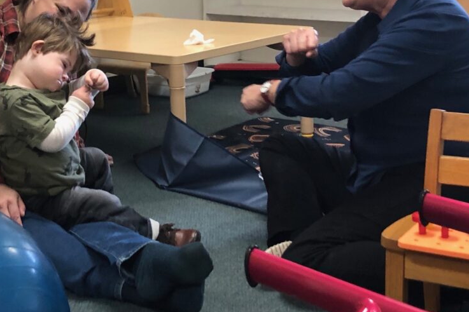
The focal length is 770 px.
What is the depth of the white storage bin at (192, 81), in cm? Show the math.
Opposite edges: (147, 85), (211, 81)
Physical size ≈ 33.1 cm
Apparent size = √((211 − 147)² + (85 − 81)²) = 64 px
Distance from the camera = focal length × physical size / apparent size = 770 × 33.1 / 64 = 398.2 cm
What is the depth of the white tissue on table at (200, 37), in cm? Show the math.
Opposite edges: (183, 42), (214, 40)
Physical size ≈ 10.9 cm
Apparent size = √((214 − 183)² + (42 − 40)²) = 31 px
Distance from the camera = focal length × physical size / apparent size = 770 × 10.9 / 31 = 270.7 cm
